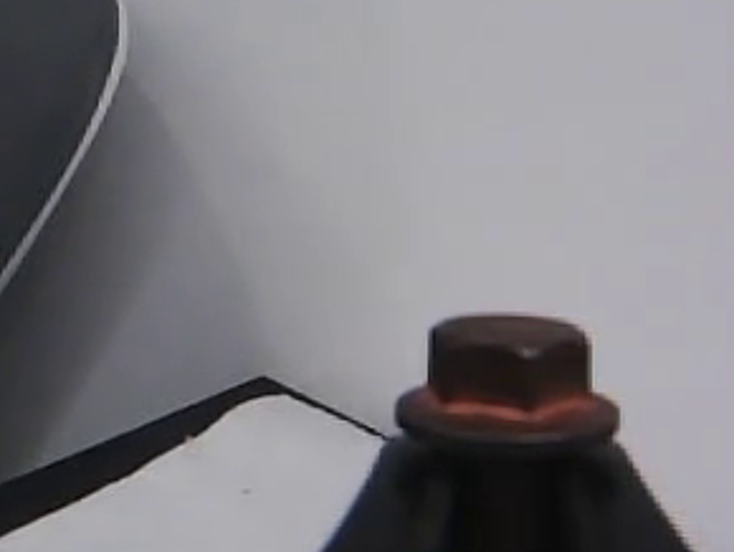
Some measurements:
Along the camera's viewing axis, the copper-coloured hex-headed bolt seen at (507, 368) is 10.4 cm out.
The actual distance between the copper-coloured hex-headed bolt seen at (507, 368) and point (135, 21) is close to 79.3 cm.
Looking through the camera, point (702, 507) is about 75.3 cm away.
Of the two, point (122, 365) and point (393, 56), the farther is point (122, 365).
The distance between the lens and point (163, 18) is 84.7 cm.
The camera sees point (135, 21) at a depth of 85.8 cm.
